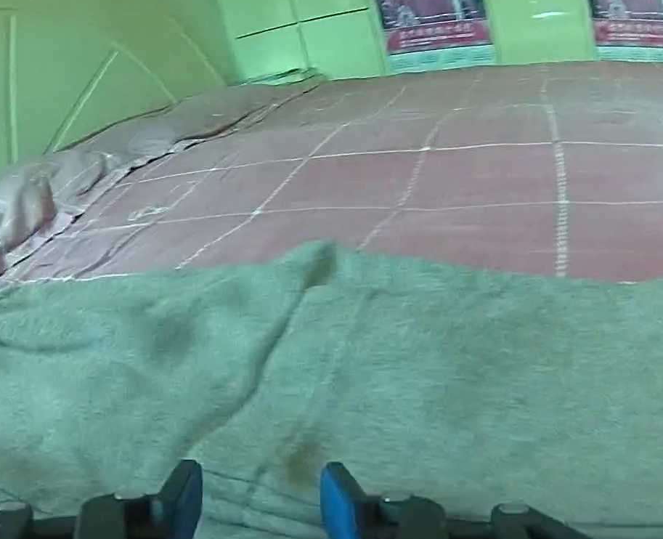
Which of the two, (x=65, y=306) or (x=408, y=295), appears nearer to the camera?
(x=408, y=295)

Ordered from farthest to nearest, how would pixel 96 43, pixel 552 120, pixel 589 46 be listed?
pixel 589 46, pixel 96 43, pixel 552 120

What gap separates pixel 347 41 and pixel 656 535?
2.004 metres

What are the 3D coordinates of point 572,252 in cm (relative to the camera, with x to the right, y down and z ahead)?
(16.6, -1.6, 35.0)

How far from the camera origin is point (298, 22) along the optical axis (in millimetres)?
1911

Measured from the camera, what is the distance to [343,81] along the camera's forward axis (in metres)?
1.416

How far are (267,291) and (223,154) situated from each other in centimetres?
53.8

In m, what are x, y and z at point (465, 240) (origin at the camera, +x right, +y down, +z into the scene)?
(0.101, -0.024, 0.400)

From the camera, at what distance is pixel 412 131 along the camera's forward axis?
2.314 feet

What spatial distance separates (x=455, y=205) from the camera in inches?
18.27

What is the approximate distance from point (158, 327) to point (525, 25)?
70.82 inches

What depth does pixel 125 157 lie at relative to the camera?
91.2cm

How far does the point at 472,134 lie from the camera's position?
65.0 centimetres

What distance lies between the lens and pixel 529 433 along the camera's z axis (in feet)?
0.531

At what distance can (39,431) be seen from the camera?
24.9cm

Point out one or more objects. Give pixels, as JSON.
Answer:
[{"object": "grey pants", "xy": [456, 377]}]

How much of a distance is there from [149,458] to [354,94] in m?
1.073

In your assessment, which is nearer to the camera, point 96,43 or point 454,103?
point 454,103
